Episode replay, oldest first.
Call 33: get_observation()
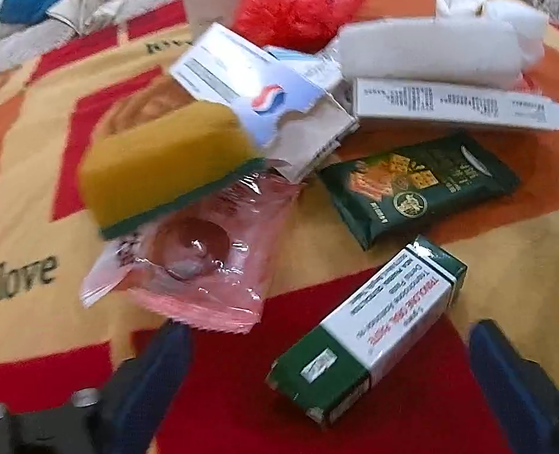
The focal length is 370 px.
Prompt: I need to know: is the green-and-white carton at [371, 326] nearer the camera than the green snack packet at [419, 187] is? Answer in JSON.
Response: {"answer": true}

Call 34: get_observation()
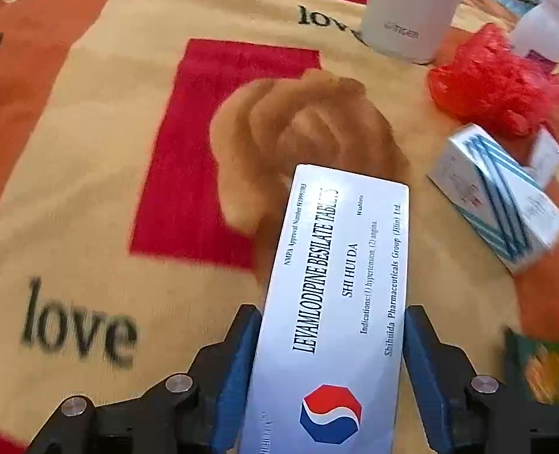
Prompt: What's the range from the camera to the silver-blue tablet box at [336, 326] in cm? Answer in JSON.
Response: {"answer_cm": 10.6}

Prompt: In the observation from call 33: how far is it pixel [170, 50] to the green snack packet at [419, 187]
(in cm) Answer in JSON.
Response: {"answer_cm": 27.2}

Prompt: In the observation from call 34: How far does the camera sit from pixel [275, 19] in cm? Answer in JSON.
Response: {"answer_cm": 23.6}

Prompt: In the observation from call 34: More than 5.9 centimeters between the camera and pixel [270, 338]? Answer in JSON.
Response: {"answer": true}

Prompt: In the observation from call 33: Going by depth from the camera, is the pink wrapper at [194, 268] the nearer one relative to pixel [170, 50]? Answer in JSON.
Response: {"answer": true}

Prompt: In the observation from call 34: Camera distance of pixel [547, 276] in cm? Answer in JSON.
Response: {"answer_cm": 15.7}

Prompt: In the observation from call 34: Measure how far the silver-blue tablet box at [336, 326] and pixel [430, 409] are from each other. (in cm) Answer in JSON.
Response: {"answer_cm": 3.9}

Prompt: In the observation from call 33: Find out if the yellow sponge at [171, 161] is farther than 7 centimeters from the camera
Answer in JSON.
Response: {"answer": true}

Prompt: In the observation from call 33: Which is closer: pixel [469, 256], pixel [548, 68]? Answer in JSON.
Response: {"answer": "pixel [469, 256]"}

